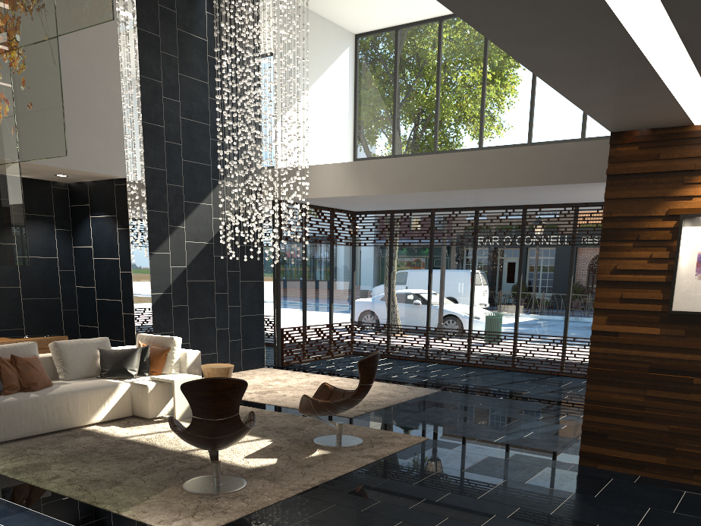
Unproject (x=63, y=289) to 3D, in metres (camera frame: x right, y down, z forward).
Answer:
(-4.14, 0.40, 9.71)

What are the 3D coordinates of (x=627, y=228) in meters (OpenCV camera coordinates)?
(2.27, -0.27, 5.52)

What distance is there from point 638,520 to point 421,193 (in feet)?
21.4

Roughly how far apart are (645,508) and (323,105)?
9.70 metres

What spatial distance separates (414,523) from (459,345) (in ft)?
26.5

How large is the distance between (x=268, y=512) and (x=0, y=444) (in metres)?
3.21

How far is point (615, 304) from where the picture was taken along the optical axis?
5.53 m

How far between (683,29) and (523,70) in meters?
8.56

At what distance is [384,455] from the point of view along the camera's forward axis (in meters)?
5.80

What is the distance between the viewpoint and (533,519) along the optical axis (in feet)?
14.0

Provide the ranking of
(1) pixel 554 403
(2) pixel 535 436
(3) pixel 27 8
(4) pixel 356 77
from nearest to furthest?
(3) pixel 27 8, (2) pixel 535 436, (1) pixel 554 403, (4) pixel 356 77

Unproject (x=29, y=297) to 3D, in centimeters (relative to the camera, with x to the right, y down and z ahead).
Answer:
(-443, 49, 929)

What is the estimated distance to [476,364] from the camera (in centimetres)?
1184

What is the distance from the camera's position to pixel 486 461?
570cm

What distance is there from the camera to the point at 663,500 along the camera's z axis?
468 centimetres

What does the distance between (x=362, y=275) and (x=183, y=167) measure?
452 centimetres

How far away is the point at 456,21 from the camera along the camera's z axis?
12353 millimetres

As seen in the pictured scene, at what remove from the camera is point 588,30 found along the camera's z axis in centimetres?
344

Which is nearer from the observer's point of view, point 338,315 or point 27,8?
point 27,8

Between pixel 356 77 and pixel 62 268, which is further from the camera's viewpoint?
pixel 356 77

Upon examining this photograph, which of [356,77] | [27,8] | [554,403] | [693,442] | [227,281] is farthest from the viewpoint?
[356,77]

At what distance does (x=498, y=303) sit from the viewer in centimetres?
1168

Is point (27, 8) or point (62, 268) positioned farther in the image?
point (62, 268)
